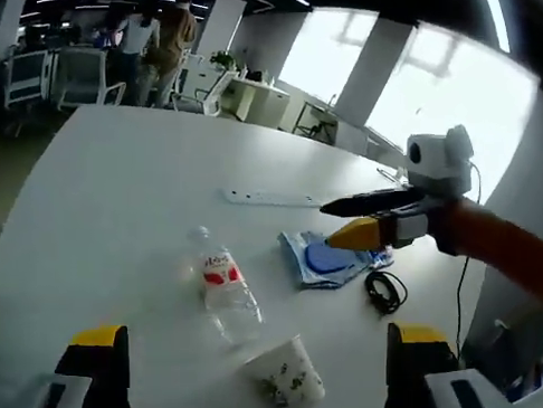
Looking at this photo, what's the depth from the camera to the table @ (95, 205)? 12.9 inches
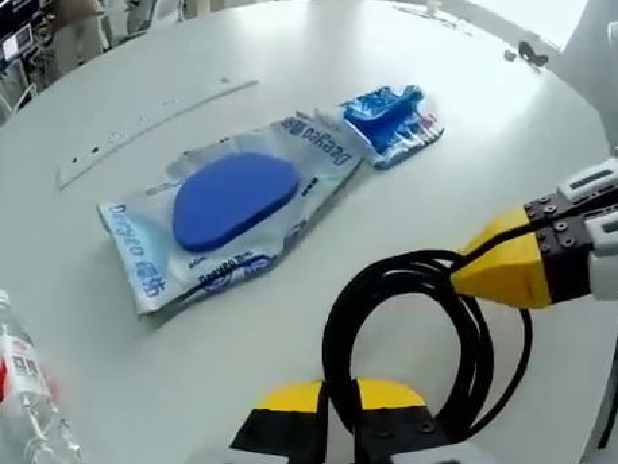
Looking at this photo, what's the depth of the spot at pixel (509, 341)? 6.6 inches
